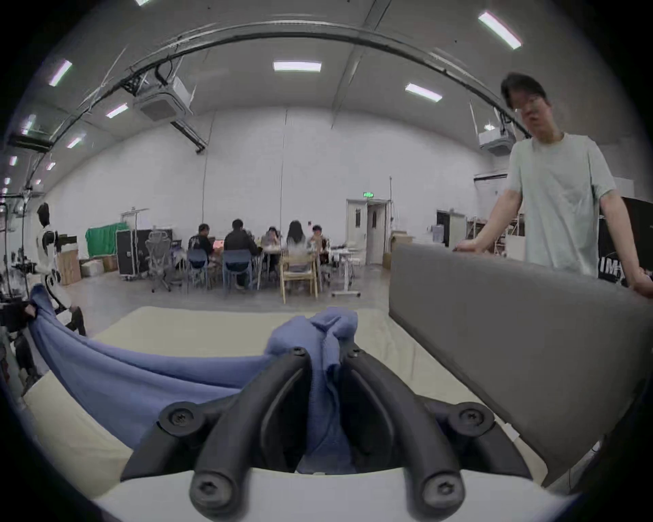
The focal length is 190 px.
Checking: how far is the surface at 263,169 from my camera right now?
around 541.5 cm

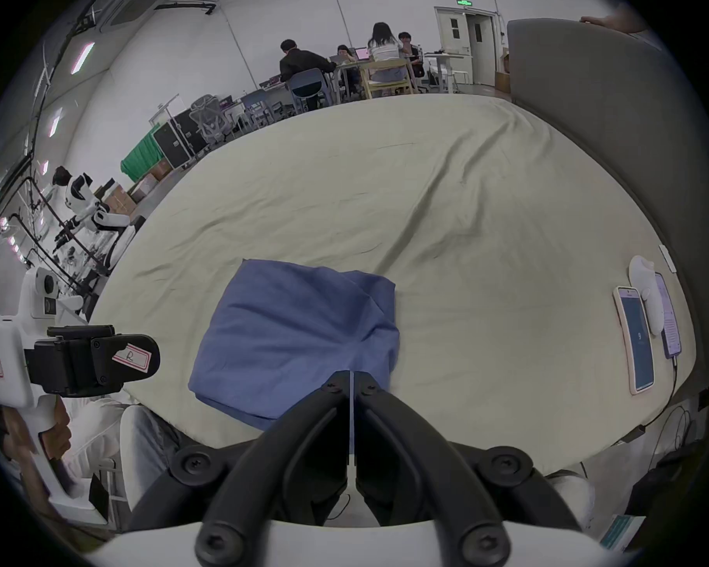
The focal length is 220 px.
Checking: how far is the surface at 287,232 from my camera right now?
around 37.1 cm

